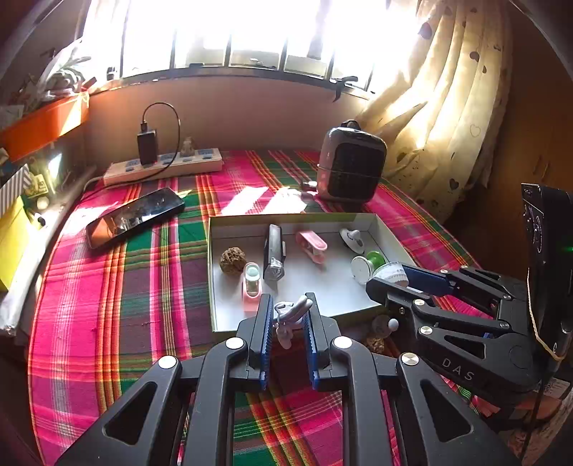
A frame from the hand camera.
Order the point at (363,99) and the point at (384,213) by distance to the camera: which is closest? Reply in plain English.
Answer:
It looks like the point at (384,213) is nearer.
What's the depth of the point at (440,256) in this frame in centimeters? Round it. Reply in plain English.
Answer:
About 33 centimetres from the camera.
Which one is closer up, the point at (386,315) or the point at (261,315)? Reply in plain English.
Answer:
That's the point at (261,315).
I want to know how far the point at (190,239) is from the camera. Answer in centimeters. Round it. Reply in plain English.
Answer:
26 centimetres or so.
